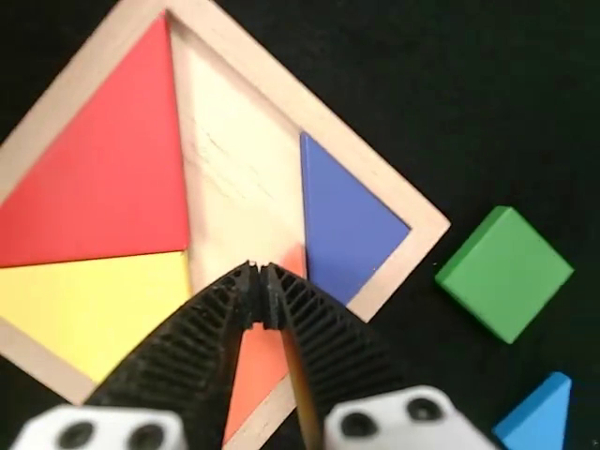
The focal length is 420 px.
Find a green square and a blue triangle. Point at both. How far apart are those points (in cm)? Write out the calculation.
Green square: at (504, 272), depth ≈ 14.8 cm
Blue triangle: at (352, 232), depth ≈ 14.1 cm
Offset in the image plane ≈ 5.5 cm
Depth offset = 14.8 - 14.1 = 0.7 cm
Straight-line distance = √(offset in the image plane² + depth offset²) = √(5.5² + 0.7²) = 5.5 cm
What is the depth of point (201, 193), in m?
0.14
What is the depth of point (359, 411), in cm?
7.6
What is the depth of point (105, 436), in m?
0.07
